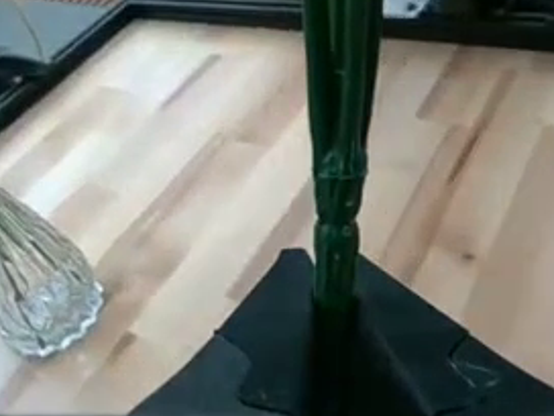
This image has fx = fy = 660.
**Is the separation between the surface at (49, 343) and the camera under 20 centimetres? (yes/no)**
no

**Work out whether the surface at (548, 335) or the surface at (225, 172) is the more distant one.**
the surface at (225, 172)

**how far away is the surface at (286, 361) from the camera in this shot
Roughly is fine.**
7 centimetres

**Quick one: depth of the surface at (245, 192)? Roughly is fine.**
46 centimetres

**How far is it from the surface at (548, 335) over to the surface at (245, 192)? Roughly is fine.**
22 centimetres

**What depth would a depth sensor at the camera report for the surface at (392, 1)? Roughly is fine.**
55 centimetres

